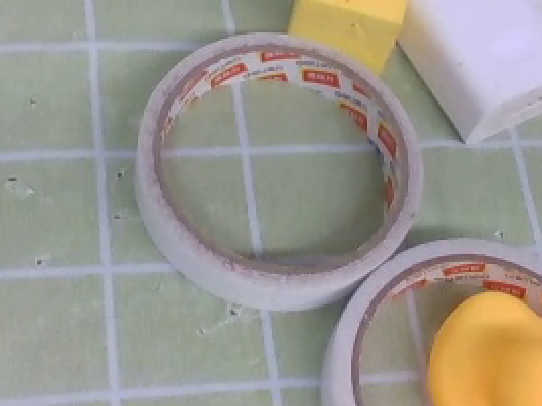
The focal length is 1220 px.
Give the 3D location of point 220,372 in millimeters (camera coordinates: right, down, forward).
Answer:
(-16, 53, 387)

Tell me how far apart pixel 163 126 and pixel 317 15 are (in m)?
0.066

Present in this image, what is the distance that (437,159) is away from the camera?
0.434 metres

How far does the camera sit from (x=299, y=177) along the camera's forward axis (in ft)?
1.389

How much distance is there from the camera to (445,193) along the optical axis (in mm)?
428

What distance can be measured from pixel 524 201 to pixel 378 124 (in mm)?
59

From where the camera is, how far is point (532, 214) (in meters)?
0.431

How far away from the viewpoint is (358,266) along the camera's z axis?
392 mm

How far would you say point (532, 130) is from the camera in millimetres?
446

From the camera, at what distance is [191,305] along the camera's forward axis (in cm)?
39.6

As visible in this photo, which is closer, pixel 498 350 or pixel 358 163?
pixel 498 350

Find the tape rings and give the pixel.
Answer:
(281, 167)

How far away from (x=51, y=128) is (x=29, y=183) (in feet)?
0.073

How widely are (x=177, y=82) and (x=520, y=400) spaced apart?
15.3cm

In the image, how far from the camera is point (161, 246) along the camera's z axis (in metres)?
0.396

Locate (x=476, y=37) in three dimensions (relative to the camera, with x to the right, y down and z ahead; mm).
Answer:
(71, -57, 423)
